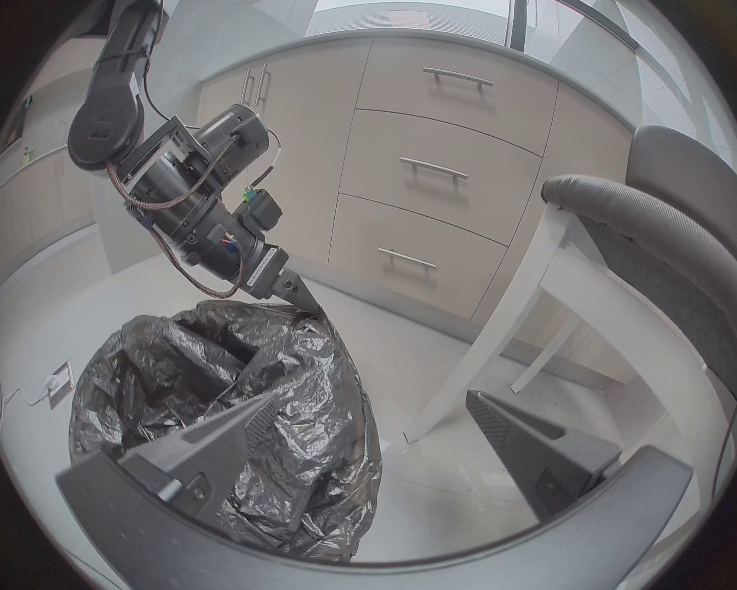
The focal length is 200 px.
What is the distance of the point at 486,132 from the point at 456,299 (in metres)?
0.434

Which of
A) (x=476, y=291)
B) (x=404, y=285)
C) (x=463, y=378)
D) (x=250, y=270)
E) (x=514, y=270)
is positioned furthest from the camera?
(x=404, y=285)

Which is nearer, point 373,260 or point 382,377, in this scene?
point 382,377

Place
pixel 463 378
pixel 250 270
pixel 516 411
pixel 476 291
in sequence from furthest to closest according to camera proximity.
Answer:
pixel 476 291
pixel 463 378
pixel 250 270
pixel 516 411

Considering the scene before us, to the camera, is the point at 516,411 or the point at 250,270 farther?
the point at 250,270

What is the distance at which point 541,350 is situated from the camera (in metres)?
0.510

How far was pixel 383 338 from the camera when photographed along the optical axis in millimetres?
562

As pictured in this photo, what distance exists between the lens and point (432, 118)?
350mm

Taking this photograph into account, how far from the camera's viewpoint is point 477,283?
0.498m

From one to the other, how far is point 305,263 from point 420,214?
47.9 cm

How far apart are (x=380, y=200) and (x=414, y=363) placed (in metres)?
0.439

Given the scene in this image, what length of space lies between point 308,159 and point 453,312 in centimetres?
62.1

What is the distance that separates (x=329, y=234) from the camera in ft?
1.945

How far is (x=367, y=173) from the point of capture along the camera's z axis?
1.535ft

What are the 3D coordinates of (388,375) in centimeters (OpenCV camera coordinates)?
(4.8, 19.2, 46.0)

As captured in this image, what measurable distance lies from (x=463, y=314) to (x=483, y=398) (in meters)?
0.532

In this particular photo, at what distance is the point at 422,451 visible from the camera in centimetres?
31.5

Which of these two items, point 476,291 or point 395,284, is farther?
point 395,284

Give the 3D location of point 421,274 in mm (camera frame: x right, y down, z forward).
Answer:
(148, -58, 547)

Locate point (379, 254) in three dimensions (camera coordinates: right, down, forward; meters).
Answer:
(0.031, -0.118, 0.565)

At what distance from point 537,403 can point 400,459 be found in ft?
1.512

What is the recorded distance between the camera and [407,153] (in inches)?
16.22

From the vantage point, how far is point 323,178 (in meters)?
0.514
